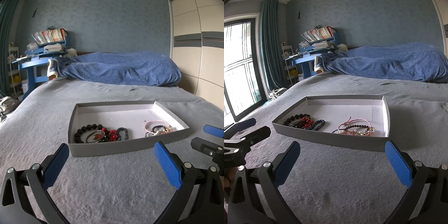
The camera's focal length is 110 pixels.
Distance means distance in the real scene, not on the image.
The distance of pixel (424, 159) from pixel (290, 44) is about 263.4 centimetres.
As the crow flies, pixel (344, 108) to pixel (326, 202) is 27.6 centimetres.
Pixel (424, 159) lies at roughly 12.6 centimetres from the camera.
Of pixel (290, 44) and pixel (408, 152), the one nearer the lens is pixel (408, 152).
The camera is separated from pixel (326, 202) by 10.5 centimetres.
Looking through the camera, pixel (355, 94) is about 47.2 centimetres away.
